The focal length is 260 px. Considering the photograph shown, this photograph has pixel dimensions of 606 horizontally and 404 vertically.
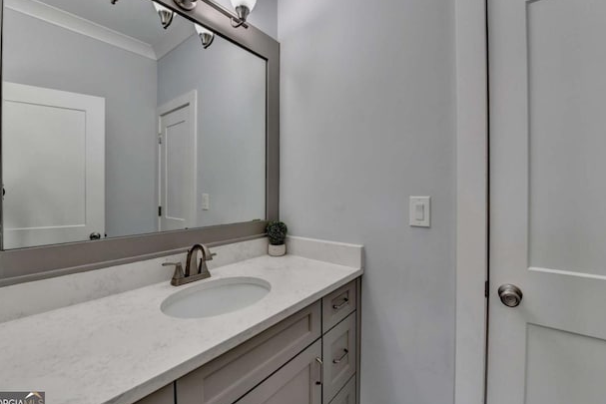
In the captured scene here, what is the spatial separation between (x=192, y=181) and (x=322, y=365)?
3.09 feet

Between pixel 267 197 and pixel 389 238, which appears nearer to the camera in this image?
pixel 389 238

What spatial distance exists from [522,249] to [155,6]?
158 centimetres

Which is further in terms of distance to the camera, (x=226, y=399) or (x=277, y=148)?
(x=277, y=148)

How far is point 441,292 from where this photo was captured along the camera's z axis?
0.99m

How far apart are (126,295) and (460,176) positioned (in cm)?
122

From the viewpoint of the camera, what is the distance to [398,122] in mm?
1074

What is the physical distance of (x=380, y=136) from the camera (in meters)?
1.12

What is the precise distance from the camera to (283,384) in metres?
0.80

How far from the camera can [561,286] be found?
0.79 metres

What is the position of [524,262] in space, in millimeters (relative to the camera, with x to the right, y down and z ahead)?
(703, 193, 837)

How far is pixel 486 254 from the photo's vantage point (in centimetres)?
89

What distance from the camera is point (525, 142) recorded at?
2.71 ft

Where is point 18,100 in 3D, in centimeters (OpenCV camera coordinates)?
(-83, -30, 75)

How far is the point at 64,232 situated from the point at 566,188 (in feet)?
5.13

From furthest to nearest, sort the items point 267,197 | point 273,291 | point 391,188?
point 267,197
point 391,188
point 273,291

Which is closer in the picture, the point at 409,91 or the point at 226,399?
the point at 226,399

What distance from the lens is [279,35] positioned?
150 centimetres

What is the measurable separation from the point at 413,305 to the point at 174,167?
1.16m

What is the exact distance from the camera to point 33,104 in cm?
78

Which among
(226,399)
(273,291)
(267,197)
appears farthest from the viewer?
(267,197)

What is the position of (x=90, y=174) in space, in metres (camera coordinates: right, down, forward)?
(-0.75, -0.10, 0.91)

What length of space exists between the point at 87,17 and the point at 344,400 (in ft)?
5.70
